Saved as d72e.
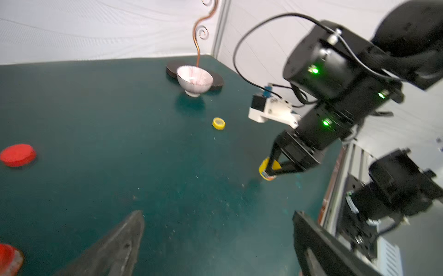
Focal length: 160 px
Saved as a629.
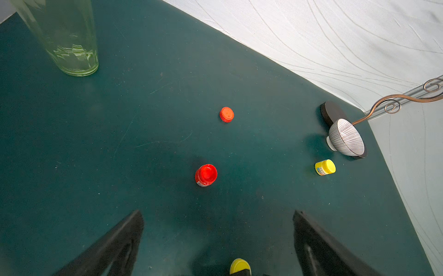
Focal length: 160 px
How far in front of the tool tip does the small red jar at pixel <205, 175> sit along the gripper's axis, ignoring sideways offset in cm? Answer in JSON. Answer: {"value_cm": 13.9}
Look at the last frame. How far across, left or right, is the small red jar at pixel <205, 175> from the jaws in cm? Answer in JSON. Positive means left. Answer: {"left_cm": 2.3}
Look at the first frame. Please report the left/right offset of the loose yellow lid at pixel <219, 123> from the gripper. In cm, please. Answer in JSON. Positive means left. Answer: {"left_cm": 0.2}
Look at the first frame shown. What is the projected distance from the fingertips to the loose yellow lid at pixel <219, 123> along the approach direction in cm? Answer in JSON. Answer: {"value_cm": 32.2}
